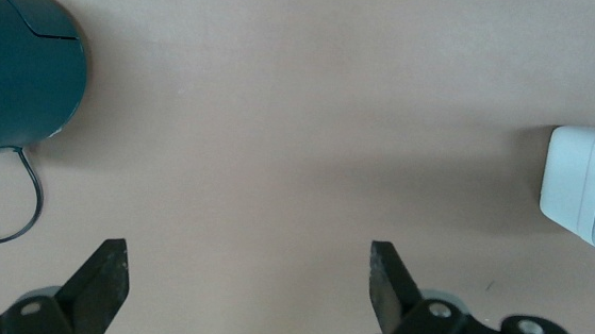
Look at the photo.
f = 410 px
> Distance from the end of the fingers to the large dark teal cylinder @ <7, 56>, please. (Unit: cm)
40.2 cm.
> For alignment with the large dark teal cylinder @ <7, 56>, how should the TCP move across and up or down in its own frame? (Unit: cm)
27.3 cm to the left, 9.7 cm up.
